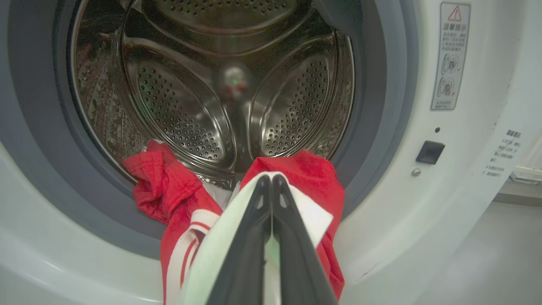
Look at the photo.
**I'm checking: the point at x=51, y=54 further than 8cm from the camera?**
Yep.

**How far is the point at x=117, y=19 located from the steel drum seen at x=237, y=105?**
28.2cm.

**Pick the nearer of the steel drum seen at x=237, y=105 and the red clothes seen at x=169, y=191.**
The red clothes.

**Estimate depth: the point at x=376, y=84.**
16.5cm.

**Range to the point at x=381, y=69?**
15.6cm.

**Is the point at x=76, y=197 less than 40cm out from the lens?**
Yep.

